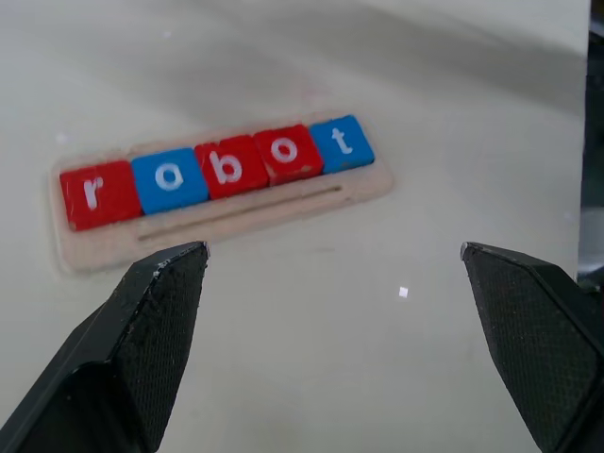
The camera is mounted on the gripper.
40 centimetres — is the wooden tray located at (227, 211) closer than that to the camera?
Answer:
yes
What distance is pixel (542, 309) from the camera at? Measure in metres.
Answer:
Close to 0.069 metres.
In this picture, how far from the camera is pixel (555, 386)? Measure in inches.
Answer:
About 2.6 inches.
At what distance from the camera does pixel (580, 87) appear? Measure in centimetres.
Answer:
About 27.9 centimetres from the camera.
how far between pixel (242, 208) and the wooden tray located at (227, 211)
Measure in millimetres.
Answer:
Around 7 millimetres.
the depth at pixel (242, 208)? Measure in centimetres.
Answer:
Pixel (242, 208) sits about 17.9 centimetres away.
